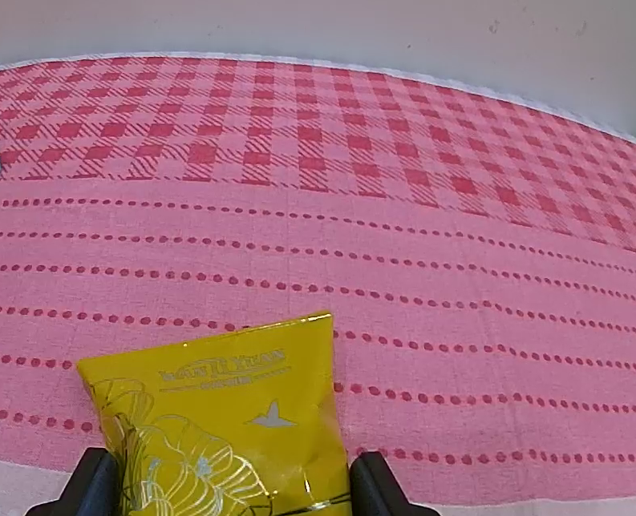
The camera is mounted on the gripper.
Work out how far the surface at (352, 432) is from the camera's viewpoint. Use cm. about 13.2 cm
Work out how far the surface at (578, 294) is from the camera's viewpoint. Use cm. about 19.6 cm
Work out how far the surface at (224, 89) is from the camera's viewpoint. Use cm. about 28.8 cm
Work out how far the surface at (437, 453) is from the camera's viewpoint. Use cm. about 13.1 cm
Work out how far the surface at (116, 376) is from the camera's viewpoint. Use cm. about 11.8 cm
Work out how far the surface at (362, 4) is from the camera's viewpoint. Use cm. about 32.2 cm
